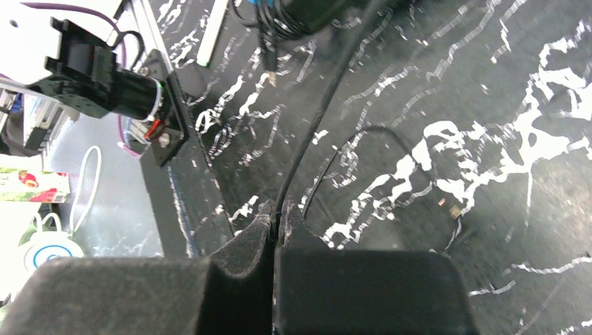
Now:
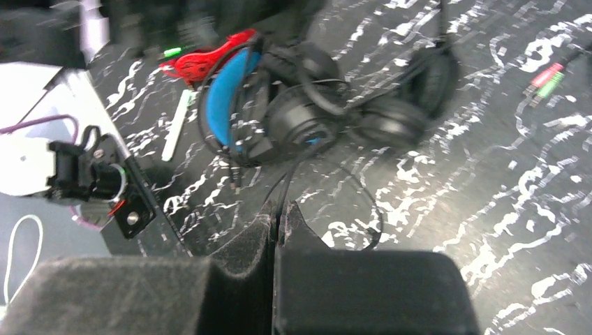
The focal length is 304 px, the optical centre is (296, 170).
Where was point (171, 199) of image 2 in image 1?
[204, 114]
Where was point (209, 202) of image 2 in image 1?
[244, 112]
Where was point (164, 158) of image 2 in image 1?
[200, 62]
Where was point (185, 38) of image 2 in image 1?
moved
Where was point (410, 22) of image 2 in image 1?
out of view
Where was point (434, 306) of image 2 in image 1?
on the gripper
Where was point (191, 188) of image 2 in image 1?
[226, 97]
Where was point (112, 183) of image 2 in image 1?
[143, 94]
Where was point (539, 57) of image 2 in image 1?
out of view
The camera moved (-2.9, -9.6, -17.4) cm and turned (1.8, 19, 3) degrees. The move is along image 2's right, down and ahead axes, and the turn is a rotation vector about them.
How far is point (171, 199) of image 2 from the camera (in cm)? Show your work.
Match in image 1: (204, 114)
Lens distortion: small
Without the rotation = (204, 114) rotated by (-1.8, -19, -3) degrees = (74, 123)
Shift in x = 74 - 171 = -97 px
Pixels from centre = 74 - 296 = -222 px
Depth = (focal length · move right - pixels from centre · move ahead) / shift = (304 · (-2.9) - (-222) · (-17.4)) / (-97) = (-881.6 - 3862.8) / (-97) = -4744.4 / (-97) = 48.9 cm
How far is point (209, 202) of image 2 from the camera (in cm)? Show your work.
Match in image 1: (244, 112)
Lens distortion: small
Without the rotation = (244, 112) rotated by (-1.8, -19, -3) degrees = (127, 121)
Shift in x = 127 - 209 = -82 px
Pixels from centre = 127 - 296 = -169 px
Depth = (focal length · move right - pixels from centre · move ahead) / shift = (304 · (-2.9) - (-169) · (-17.4)) / (-82) = (-881.6 - 2940.6) / (-82) = -3822.2 / (-82) = 46.6 cm
